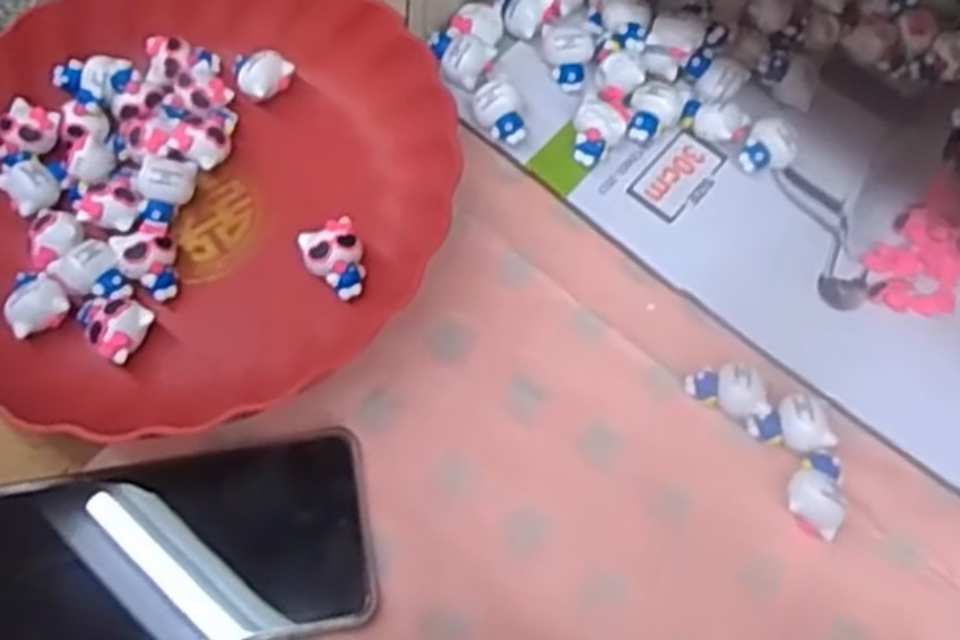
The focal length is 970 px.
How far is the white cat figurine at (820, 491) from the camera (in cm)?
40.2
